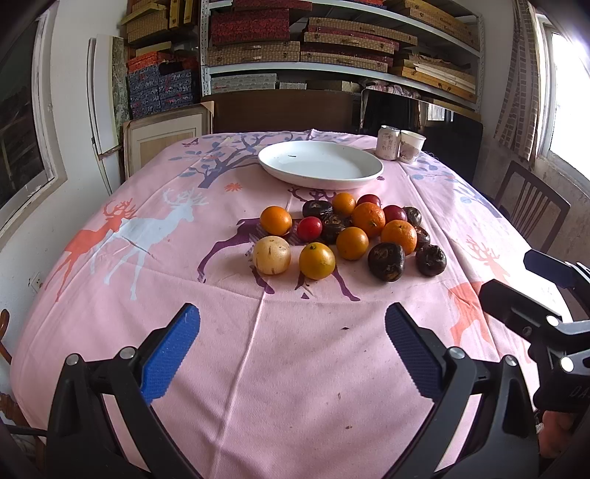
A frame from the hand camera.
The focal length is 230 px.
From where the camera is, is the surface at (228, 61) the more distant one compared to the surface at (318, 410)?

Yes

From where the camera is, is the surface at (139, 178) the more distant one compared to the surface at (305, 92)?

No

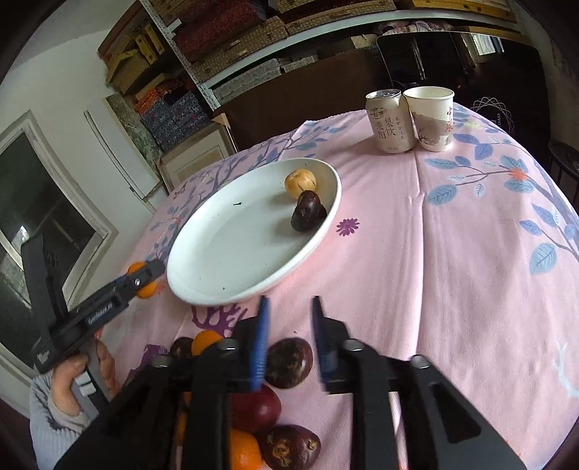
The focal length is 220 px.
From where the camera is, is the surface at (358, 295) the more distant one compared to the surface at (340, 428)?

Yes

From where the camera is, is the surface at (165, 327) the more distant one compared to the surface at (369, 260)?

Yes

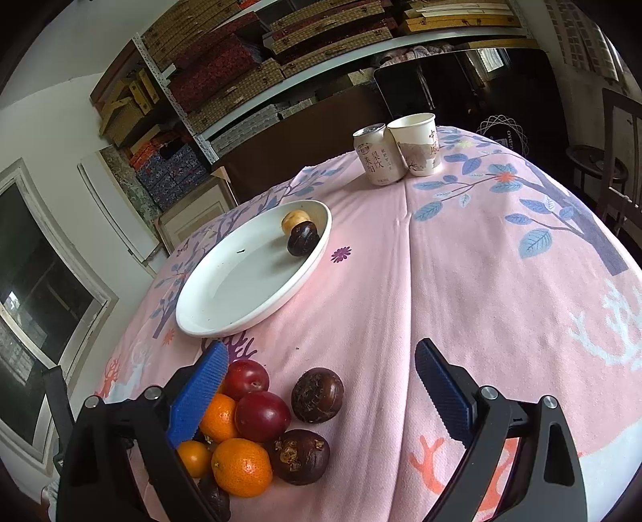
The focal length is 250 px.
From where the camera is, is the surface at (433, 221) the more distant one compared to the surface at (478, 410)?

Yes

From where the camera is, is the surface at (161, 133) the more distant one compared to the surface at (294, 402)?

Yes

